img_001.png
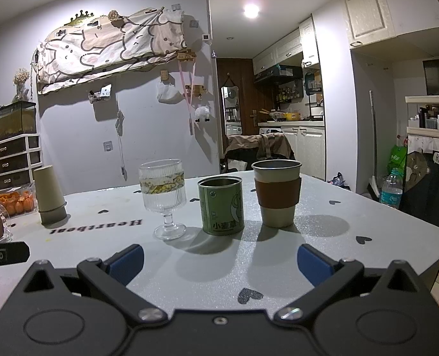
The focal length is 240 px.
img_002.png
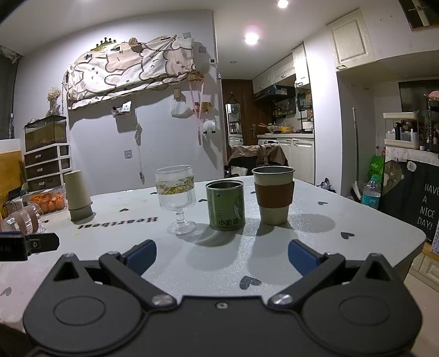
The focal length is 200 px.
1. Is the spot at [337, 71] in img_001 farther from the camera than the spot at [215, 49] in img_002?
Yes
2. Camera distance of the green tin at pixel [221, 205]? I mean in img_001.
About 0.36 m
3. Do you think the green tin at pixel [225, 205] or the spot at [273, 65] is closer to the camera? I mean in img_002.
The green tin at pixel [225, 205]
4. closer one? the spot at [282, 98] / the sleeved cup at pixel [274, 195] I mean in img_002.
The sleeved cup at pixel [274, 195]
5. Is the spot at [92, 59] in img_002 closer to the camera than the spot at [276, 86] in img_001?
Yes
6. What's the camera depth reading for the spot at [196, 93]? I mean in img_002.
About 1.25 m
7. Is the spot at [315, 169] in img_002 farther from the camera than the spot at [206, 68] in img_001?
Yes
